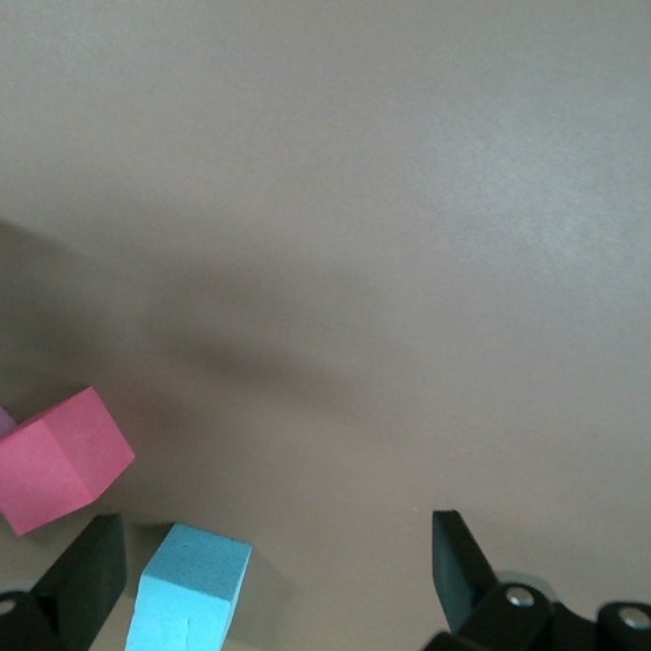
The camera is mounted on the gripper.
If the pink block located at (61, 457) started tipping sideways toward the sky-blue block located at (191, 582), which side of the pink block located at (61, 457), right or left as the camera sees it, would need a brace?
right
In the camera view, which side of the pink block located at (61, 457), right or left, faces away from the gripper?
left
